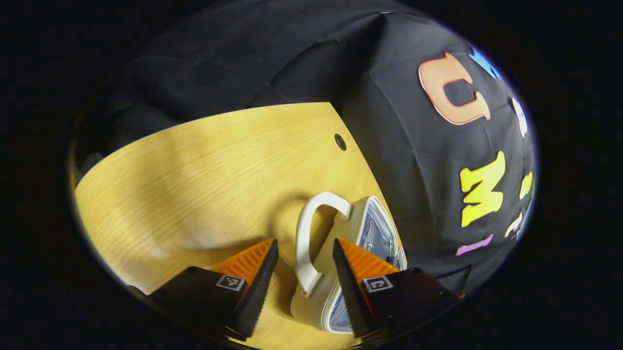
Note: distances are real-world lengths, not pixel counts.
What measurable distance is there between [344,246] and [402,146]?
0.469 meters

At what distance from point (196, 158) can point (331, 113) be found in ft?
1.370

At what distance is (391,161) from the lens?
1.598 ft

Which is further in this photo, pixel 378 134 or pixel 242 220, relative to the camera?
pixel 378 134

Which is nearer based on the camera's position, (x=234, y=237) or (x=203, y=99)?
(x=234, y=237)

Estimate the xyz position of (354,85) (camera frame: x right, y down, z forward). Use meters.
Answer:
(0.143, -0.343, 0.413)

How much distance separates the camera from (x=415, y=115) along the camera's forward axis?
0.375 meters

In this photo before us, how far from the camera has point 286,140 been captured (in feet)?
0.739

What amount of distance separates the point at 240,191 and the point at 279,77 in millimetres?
555

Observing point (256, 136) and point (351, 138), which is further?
point (351, 138)

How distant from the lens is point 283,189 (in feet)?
0.611

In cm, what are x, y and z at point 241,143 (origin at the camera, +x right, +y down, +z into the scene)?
(-8.0, -4.4, 16.0)

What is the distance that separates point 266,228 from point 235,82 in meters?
0.555

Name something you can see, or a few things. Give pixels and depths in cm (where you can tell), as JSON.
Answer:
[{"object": "suitcase", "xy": [331, 272]}, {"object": "counter", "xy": [194, 165], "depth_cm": 11.0}]

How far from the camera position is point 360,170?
1.447 feet

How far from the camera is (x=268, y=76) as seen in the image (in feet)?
1.436

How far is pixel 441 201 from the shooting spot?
17.42 inches

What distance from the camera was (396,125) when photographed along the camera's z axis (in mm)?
421
